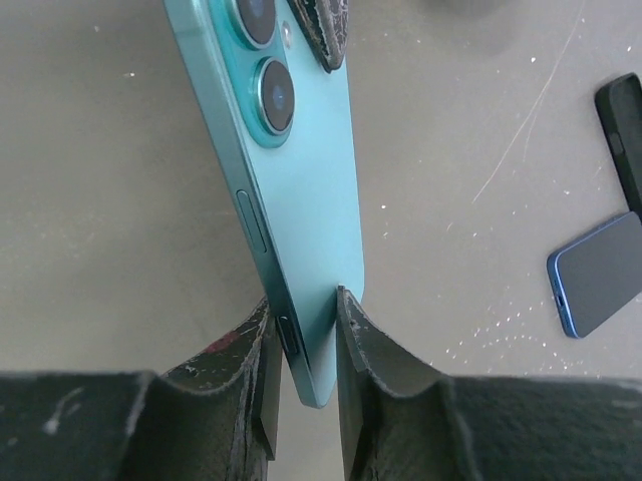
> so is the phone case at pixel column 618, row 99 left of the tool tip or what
no
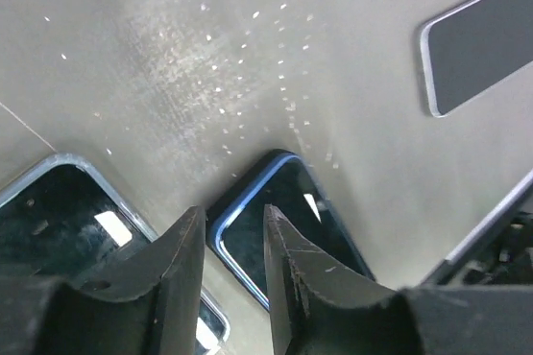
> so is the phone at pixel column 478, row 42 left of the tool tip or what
no
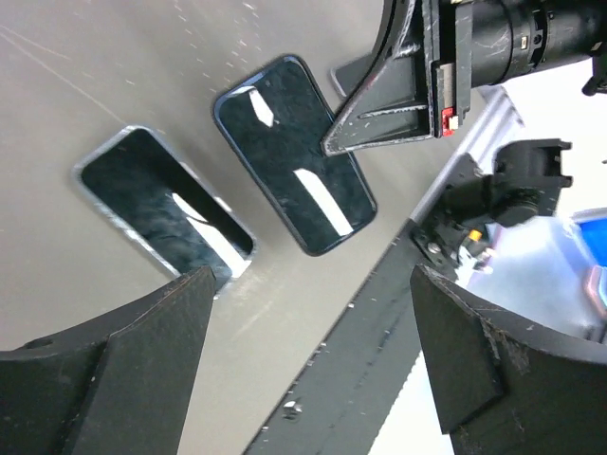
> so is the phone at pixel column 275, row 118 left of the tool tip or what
yes
